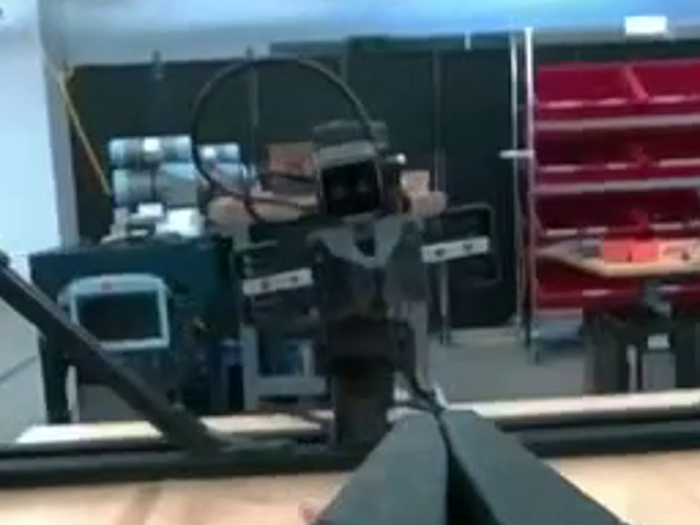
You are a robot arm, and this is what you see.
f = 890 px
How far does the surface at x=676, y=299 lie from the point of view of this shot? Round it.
3.3 meters
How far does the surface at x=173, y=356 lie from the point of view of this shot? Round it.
3.0 meters
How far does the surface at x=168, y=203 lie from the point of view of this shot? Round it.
2.8 meters
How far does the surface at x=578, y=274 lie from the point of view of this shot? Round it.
3.6 meters
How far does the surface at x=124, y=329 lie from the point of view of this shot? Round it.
2.8 meters
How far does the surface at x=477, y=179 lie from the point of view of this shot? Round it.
4.5 meters
